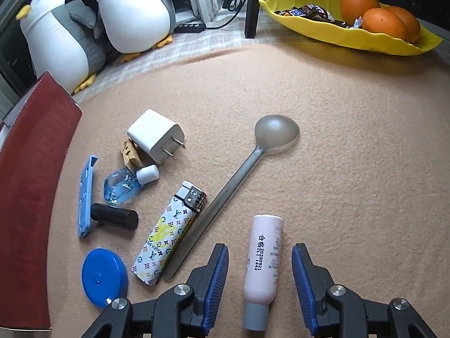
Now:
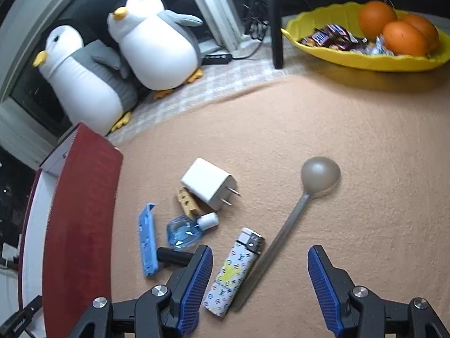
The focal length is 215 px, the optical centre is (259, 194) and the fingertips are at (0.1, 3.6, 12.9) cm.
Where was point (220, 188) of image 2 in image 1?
[164, 137]
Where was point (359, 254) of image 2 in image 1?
[316, 220]
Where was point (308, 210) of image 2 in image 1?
[259, 167]
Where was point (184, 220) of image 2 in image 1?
[123, 173]
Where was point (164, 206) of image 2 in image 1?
[107, 162]
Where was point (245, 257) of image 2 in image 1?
[181, 214]
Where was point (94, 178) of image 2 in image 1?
[48, 130]
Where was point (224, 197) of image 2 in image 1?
[169, 149]
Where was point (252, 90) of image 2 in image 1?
[218, 53]
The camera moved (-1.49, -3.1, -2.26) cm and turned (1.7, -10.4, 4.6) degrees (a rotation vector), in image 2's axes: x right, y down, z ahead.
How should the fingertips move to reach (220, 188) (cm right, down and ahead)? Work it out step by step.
In image 1: (164, 137)
Lens distortion: too large to triangulate
Estimated depth ≈ 19.6 cm
Right of the camera = (x - centre x) · depth / focal length = (220 - 259) · 19.6 / 215 = -3.6 cm
Down from the camera = (y - centre y) · depth / focal length = (188 - 194) · 19.6 / 215 = -0.5 cm
From the fingertips = (right, down, depth) - fingertips = (-3.6, -0.5, 19.6) - (0.1, 3.6, 12.9) = (-3.7, -4.1, 6.7) cm
Between the fingers? no
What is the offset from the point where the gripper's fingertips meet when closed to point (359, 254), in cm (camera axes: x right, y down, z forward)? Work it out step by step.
In image 1: (316, 220)
Lens distortion: too large to triangulate
Estimated depth ≈ 15.8 cm
Right of the camera ≈ 8.2 cm
Down from the camera ≈ 4.9 cm
From the fingertips = (right, down, depth) - fingertips = (8.2, 4.9, 15.8) - (0.1, 3.6, 12.9) = (8.1, 1.3, 2.9) cm
Between the fingers? no
